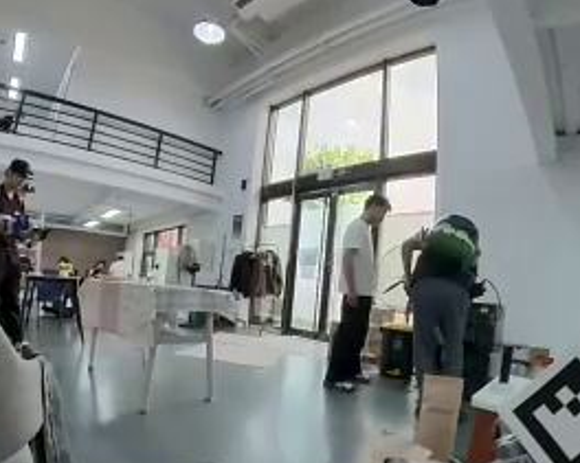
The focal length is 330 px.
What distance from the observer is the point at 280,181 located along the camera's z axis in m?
6.238

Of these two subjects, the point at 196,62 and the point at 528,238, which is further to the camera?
the point at 196,62

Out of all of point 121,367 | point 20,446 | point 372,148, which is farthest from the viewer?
point 372,148

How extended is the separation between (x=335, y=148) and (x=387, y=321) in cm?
302.1

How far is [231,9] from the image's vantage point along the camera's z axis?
224.15 inches

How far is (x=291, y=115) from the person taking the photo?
21.009ft

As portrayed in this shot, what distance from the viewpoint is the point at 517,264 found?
9.737ft

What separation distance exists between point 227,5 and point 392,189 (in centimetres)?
443.1

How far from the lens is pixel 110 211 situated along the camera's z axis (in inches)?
273.98

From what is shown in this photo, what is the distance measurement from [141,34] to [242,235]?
4.408 m

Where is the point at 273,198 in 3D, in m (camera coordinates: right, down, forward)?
(-0.300, -0.608, 6.147)

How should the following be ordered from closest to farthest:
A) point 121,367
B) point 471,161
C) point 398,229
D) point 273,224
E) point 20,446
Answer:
point 20,446 → point 121,367 → point 471,161 → point 398,229 → point 273,224

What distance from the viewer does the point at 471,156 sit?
138.87 inches

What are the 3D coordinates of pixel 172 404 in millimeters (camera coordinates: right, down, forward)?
(-751, 1058, 1814)

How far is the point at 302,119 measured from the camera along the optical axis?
6.062 metres

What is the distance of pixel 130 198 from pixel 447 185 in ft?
18.778

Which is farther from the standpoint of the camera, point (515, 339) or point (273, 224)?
point (273, 224)

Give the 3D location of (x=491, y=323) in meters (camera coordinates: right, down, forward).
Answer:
(1.663, 0.702, 2.390)

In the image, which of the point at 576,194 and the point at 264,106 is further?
the point at 264,106

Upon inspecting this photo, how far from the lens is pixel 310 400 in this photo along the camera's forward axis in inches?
84.34

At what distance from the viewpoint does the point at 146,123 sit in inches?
243.92

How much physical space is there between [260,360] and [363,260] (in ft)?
5.119

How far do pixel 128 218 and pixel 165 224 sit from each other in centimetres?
98.8
